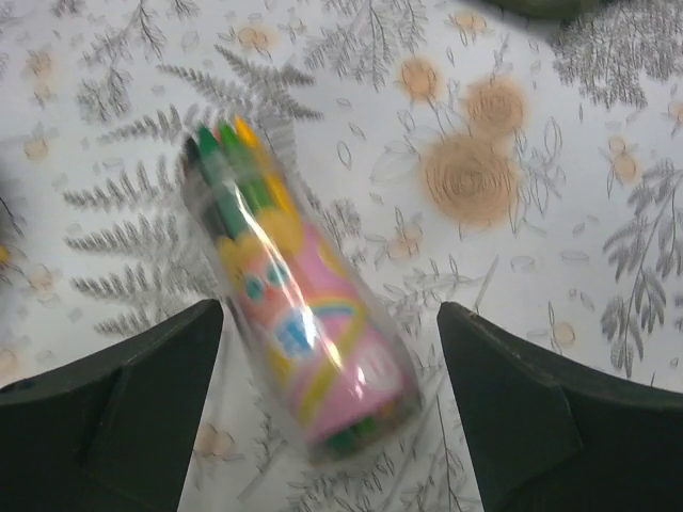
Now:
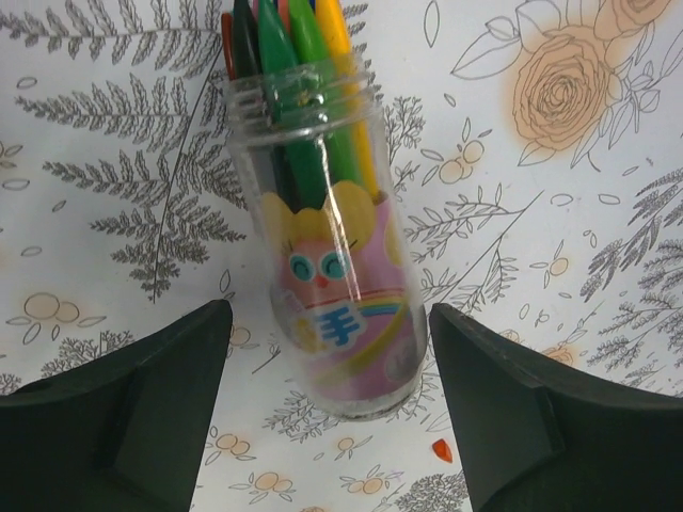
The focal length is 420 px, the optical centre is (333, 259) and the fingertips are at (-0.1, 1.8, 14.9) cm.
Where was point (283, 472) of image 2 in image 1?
out of view
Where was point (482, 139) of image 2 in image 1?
[416, 220]
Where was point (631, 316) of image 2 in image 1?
out of view
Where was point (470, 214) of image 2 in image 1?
[432, 285]
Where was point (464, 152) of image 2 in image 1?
[403, 231]
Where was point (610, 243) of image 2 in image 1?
[610, 301]
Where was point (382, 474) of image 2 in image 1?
out of view
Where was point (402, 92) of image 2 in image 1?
[335, 197]
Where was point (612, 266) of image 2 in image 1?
[631, 328]
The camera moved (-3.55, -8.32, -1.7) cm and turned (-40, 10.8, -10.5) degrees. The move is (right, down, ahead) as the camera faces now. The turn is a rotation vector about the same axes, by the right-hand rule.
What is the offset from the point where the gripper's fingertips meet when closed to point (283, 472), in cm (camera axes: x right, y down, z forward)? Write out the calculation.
Match in image 1: out of view, so can't triangulate
Estimated depth ~ 20.6 cm
Right of the camera = (x - centre x) * depth / focal length = (283 - 333) * 20.6 / 420 = -2.5 cm
Down from the camera = (y - centre y) * depth / focal length = (472 - 259) * 20.6 / 420 = 10.4 cm
From the fingertips = (right, down, depth) - fingertips = (-2.5, 10.4, 20.6) - (-0.1, 1.8, 14.9) = (-2.4, 8.6, 5.7) cm
Between the fingers? no
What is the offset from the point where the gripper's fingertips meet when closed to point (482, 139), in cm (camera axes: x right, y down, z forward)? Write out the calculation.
Match in image 1: (416, 220)
Lens distortion: small
Without the rotation = (416, 220) rotated by (40, -10.8, 10.5) degrees = (391, -139)
Parallax in y = -139 - 139 = -278 px
Pixels from centre = -139 - 259 = -398 px
Depth = (focal length * move down - pixels from centre * move ahead) / parallax = (420 * (-8.32) - (-398) * (-1.7)) / (-278) = (-3494.4 - 676.6) / (-278) = -4171 / (-278) = 15.0 cm
Right of the camera = (x - centre x) * depth / focal length = (482 - 333) * 15.0 / 420 = 5.3 cm
Down from the camera = (y - centre y) * depth / focal length = (139 - 259) * 15.0 / 420 = -4.3 cm
From the fingertips = (right, down, depth) - fingertips = (5.3, -4.3, 15.0) - (-0.1, 1.8, 14.9) = (5.4, -6.1, 0.1) cm
Between the fingers? no
